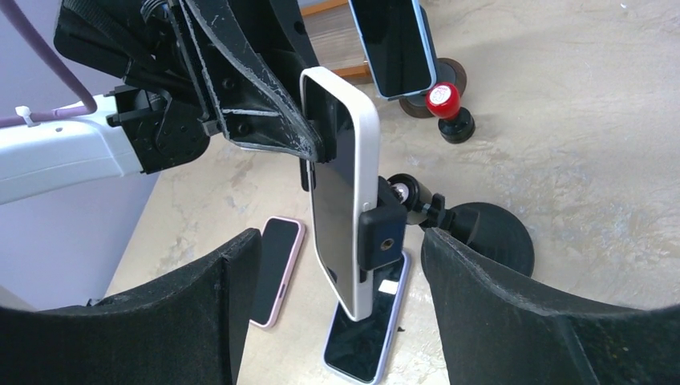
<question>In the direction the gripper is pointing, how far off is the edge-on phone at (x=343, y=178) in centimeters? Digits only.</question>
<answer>3.3</answer>
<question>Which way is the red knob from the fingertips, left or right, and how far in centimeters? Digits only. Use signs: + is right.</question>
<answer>10.4</answer>
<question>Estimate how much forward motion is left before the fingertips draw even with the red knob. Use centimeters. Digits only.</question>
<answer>23.0</answer>
